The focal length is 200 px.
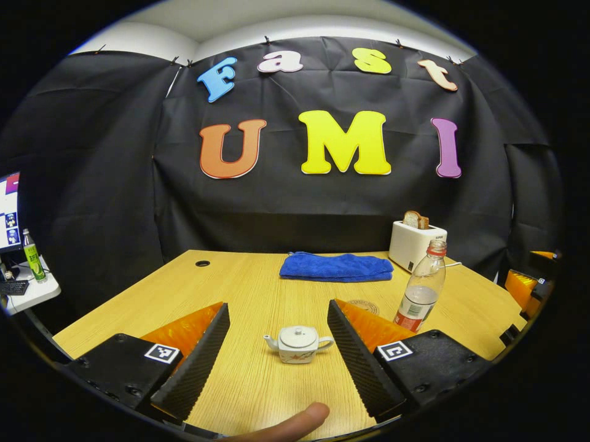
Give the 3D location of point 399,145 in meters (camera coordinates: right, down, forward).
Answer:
(0.410, -0.328, 0.631)

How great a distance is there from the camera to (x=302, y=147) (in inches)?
27.38

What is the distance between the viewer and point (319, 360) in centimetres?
23.4

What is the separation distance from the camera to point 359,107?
2.076 feet

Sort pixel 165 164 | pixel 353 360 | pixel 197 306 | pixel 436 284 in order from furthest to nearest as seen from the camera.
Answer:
pixel 165 164 > pixel 197 306 > pixel 436 284 > pixel 353 360

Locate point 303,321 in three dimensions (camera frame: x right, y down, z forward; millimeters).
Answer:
(22, 229, 348)

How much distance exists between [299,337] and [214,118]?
3.082 feet

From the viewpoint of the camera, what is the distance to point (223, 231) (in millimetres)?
754

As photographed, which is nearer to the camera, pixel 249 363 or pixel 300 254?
pixel 249 363

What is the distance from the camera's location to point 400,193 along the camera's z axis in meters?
0.660

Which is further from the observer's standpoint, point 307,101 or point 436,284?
point 307,101

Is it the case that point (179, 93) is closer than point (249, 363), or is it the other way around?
point (249, 363)

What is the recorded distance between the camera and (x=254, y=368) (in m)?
0.210

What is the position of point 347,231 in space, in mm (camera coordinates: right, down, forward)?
(198, 45, 719)

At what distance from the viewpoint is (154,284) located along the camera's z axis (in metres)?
0.421

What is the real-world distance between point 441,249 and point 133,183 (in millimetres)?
994

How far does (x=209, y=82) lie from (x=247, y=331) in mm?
1178

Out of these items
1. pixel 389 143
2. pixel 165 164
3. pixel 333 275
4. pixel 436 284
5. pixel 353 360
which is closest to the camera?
pixel 353 360

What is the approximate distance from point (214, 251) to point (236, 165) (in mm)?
409

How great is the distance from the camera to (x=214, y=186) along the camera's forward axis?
2.385 feet

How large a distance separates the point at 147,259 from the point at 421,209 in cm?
118.6

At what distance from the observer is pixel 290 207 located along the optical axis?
2.352 feet

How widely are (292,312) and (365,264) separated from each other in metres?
0.301
